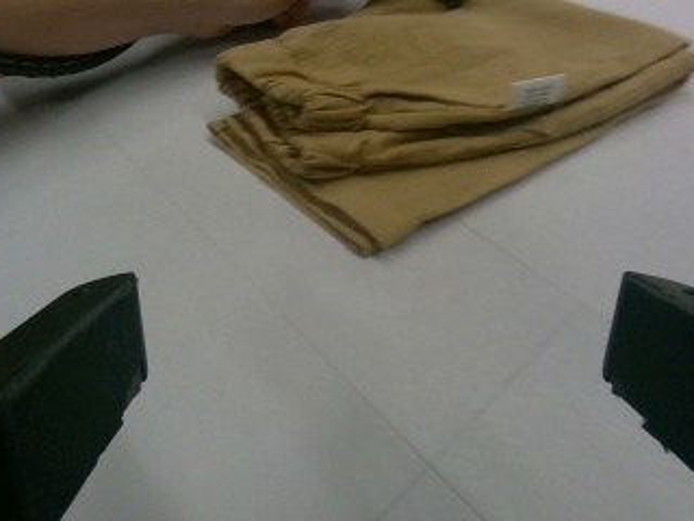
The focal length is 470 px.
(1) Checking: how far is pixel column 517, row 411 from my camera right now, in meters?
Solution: Somewhere near 0.174 m.
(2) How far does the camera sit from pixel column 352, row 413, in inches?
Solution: Looks like 7.0 in.
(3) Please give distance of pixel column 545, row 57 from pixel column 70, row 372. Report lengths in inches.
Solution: roughly 11.6 in
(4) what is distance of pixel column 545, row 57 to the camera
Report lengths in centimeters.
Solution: Approximately 27.8 cm.
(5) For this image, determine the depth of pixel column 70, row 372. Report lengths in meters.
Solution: The camera is 0.066 m from pixel column 70, row 372.
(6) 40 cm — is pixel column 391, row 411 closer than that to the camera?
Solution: Yep.
